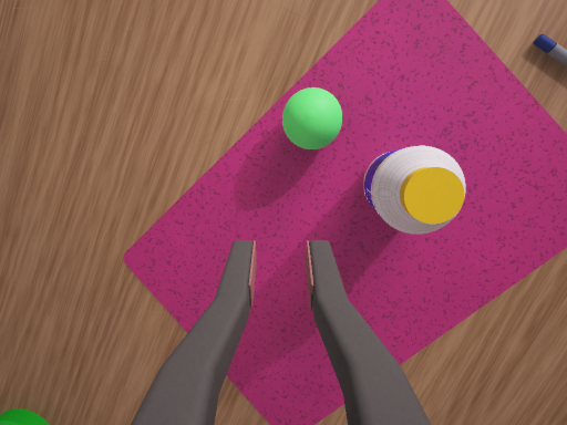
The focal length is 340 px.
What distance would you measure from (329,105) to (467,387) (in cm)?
27.5

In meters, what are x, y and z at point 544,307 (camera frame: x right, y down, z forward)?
(0.218, 0.079, 0.286)

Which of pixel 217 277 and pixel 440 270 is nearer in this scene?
pixel 440 270

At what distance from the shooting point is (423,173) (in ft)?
0.584

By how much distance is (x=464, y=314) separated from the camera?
0.296m

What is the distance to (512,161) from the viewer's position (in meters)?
0.273

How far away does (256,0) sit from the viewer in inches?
11.27

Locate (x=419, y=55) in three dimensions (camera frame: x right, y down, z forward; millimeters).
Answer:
(108, -125, 273)

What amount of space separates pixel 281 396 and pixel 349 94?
28.8 centimetres

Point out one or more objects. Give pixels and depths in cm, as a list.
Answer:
- ball [312,118]: 24.6 cm
- bottle [415,192]: 18.0 cm

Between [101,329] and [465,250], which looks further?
[101,329]

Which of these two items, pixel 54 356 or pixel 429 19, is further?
pixel 54 356

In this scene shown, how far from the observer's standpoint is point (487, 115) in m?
0.271

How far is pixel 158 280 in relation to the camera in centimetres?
33.6

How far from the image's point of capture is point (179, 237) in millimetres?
326

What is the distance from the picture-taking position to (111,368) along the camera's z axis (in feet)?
1.179

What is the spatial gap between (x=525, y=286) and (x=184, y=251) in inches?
11.87

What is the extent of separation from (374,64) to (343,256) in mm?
163
